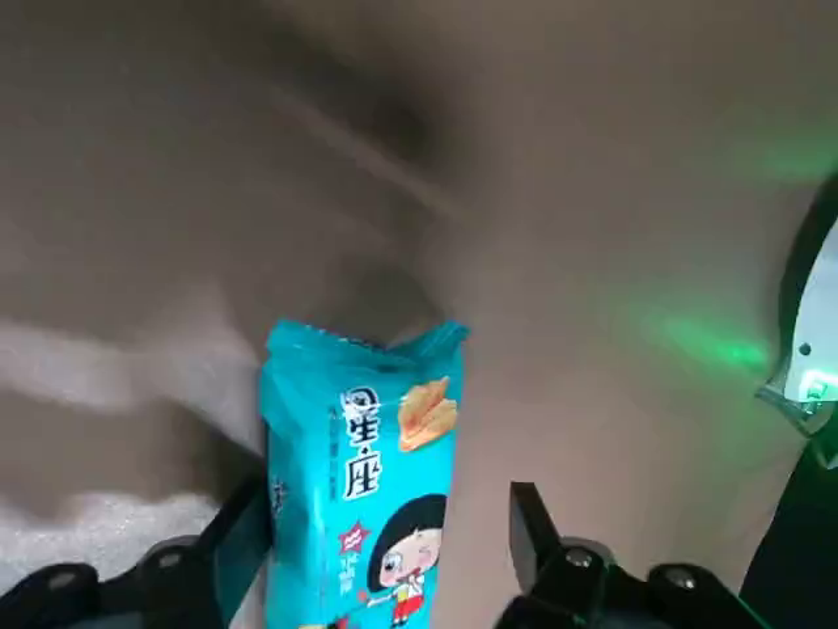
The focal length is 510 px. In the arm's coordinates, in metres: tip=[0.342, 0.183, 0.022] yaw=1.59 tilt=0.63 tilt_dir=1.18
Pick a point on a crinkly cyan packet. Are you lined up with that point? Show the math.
Crinkly cyan packet: at (363, 473)
Spot straight below the gripper: (393, 494)
Offset right in the picture: about -0.016 m
Offset up in the picture: about 0.021 m
Picture right, in the arm's axes = (cos(yaw), sin(yaw)) = (cos(1.59), sin(1.59)) = (-0.019, 1.000)
Picture up, in the arm's axes = (-sin(yaw), cos(yaw)) = (-1.000, -0.019)
Move = offset right * picture right + offset up * picture up = -0.016 * (-0.019, 1.000) + 0.021 * (-1.000, -0.019) = (-0.021, -0.016) m
Goal = tip + move = (0.342, 0.183) + (-0.021, -0.016) = (0.321, 0.167) m
Length of the move = sqrt((-0.021)^2 + (-0.016)^2) = 0.026 m
Lined up (within 0.02 m)? 0.026 >= 0.02, so no
